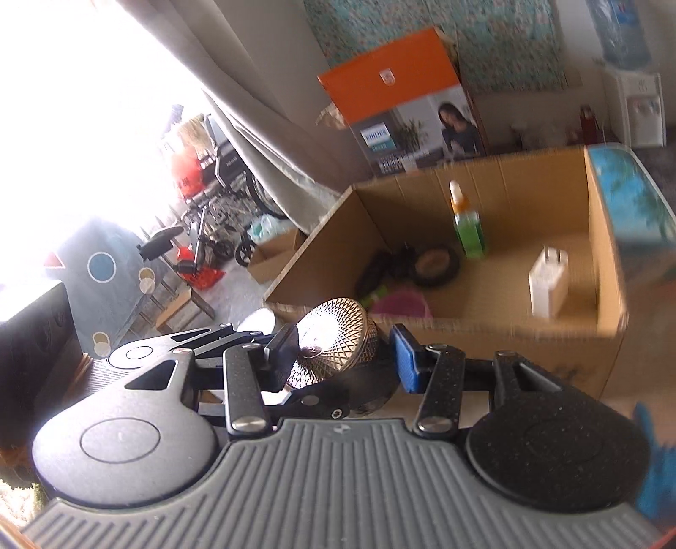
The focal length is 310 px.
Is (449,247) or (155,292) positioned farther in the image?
(155,292)

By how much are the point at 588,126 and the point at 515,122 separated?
0.415 meters

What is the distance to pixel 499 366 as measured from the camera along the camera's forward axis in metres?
0.079

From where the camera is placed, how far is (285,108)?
1.333 meters

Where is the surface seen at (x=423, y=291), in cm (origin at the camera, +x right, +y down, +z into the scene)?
(10.1, 4.0, 38.4)

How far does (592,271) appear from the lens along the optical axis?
266mm

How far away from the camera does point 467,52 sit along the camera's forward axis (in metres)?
1.249

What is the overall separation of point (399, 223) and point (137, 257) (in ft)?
7.334

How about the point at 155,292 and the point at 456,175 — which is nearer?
the point at 456,175

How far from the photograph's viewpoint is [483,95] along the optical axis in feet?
4.510

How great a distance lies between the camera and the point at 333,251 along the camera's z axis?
397 millimetres

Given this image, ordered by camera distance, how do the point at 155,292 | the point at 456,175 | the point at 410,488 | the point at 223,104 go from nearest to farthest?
the point at 410,488, the point at 456,175, the point at 223,104, the point at 155,292

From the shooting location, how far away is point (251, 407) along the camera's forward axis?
2.50 inches

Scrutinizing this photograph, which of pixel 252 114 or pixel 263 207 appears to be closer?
pixel 252 114

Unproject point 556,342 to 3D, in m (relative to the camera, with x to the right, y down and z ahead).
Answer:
(0.122, 0.048, 0.146)

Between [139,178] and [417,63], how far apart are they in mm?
2135

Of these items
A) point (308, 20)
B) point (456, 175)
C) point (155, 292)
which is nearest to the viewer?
point (456, 175)

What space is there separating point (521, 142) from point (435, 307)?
1.482m

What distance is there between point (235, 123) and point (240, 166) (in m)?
0.462

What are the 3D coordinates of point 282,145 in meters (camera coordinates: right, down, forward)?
(-0.269, -0.511, 1.345)

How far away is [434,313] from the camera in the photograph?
0.351 m

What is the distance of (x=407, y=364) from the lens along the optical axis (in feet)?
0.344

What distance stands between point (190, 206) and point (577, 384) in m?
2.182
